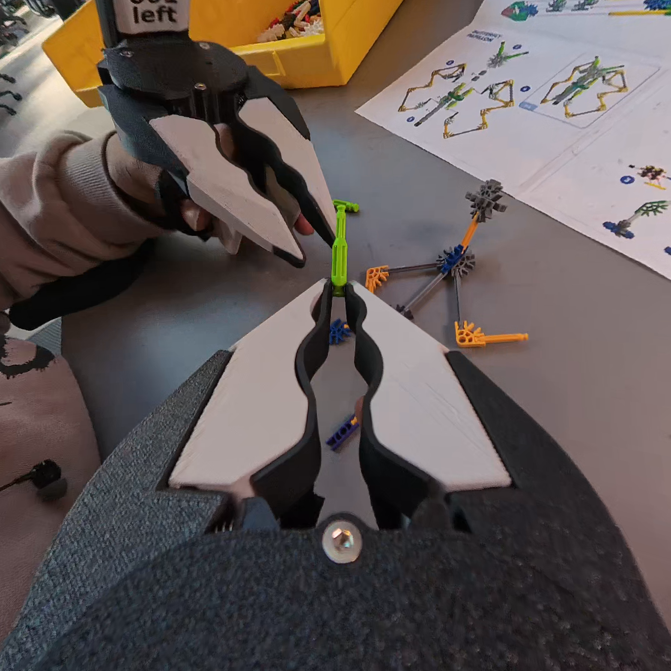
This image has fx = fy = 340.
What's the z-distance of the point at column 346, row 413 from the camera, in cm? ~19 centimeters
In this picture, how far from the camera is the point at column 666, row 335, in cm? ~16 centimeters
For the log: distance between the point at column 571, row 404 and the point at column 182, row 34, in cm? ~29 centimeters
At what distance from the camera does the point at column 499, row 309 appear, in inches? ~7 inches
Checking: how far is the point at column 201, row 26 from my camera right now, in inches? ~15 inches
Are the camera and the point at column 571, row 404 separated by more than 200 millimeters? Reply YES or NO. NO
